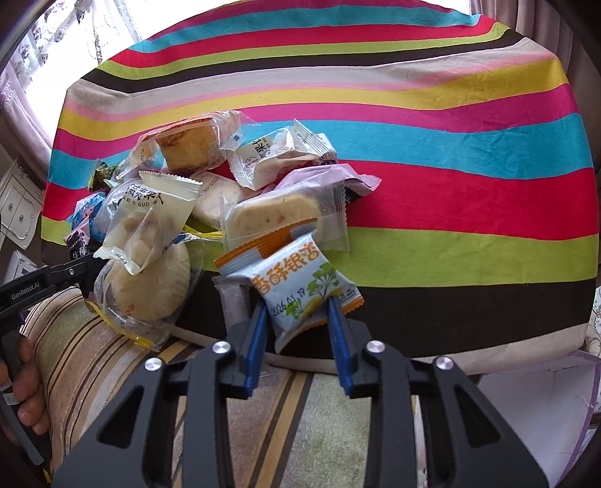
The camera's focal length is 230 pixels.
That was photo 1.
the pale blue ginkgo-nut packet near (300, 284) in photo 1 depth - 109 millimetres.
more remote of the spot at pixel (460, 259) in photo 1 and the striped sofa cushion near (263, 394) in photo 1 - The spot at pixel (460, 259) in photo 1.
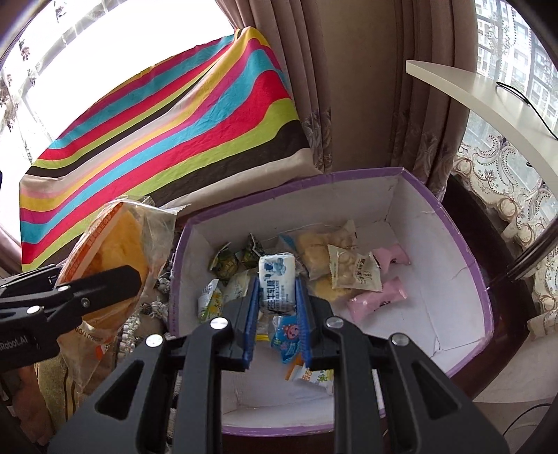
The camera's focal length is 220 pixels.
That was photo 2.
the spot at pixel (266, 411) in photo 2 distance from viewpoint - 198 millimetres.
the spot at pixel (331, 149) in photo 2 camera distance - 743 millimetres.
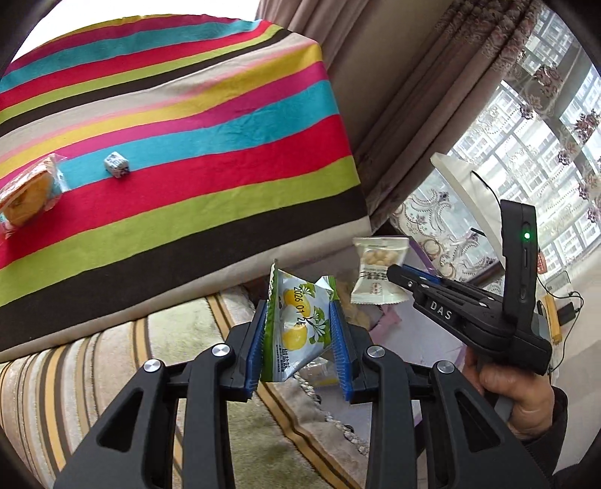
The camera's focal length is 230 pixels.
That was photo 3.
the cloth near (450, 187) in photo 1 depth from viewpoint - 163 millimetres.
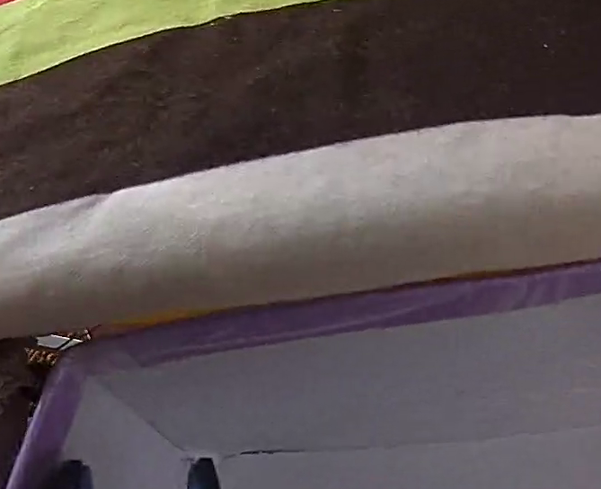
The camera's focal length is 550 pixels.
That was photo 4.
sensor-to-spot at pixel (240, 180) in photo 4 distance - 94 millimetres.
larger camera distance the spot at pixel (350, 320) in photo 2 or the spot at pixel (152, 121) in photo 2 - The spot at pixel (152, 121) in photo 2.
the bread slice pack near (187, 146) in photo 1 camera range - 171 millimetres.
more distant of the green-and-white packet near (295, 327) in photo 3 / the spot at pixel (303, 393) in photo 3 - The spot at pixel (303, 393) in photo 3.
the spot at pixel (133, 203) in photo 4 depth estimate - 92 millimetres.
